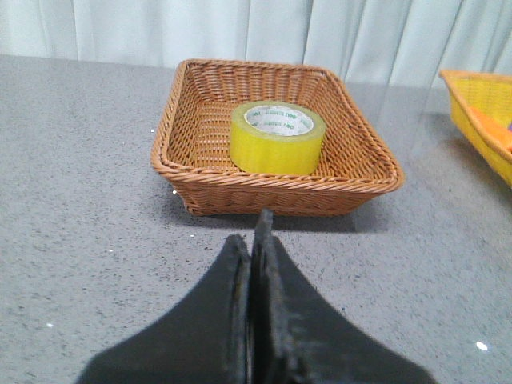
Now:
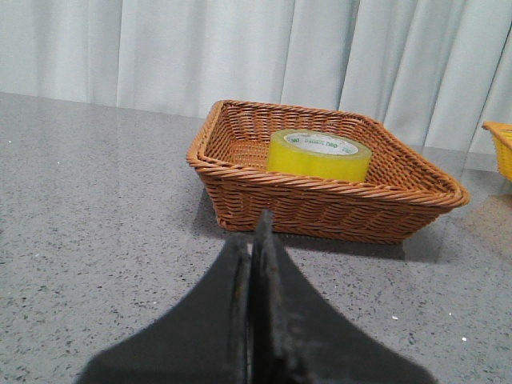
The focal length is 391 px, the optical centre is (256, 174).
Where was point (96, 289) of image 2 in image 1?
[81, 291]
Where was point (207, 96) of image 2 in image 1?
[171, 45]
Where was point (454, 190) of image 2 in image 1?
[391, 174]
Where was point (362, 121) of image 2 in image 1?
[324, 75]
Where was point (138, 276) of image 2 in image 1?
[116, 274]
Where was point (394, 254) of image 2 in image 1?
[340, 227]
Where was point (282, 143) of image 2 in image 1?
[242, 125]
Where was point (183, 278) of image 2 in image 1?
[156, 272]
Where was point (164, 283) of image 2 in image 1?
[139, 279]
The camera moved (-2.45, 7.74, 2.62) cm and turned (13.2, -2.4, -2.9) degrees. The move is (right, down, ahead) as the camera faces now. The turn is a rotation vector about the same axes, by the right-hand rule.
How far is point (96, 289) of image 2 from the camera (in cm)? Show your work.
In image 1: (81, 291)
Lens distortion: small
Without the rotation = (81, 291) rotated by (-13.2, 2.4, 2.9) degrees = (76, 385)
Shift in y = 385 - 289 = 96 px
Pixels from centre = 385 - 174 = 211 px
Depth = (focal length · move down - pixels from centre · move ahead) / shift = (391 · 7.74 - 211 · 2.62) / 96 = (3026.34 - 552.82) / 96 = 2473.52 / 96 = 25.8 cm
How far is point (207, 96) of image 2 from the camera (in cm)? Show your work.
In image 1: (171, 45)
Lens distortion: small
Without the rotation = (171, 45) rotated by (-13.2, 2.4, 2.9) degrees = (196, 137)
Shift in y = 137 - 96 = 41 px
Pixels from centre = 137 - 174 = -37 px
Depth = (focal length · move down - pixels from centre · move ahead) / shift = (391 · 7.74 - (-37) · 2.62) / 41 = (3026.34 - (-96.94)) / 41 = 3123.28 / 41 = 76.2 cm
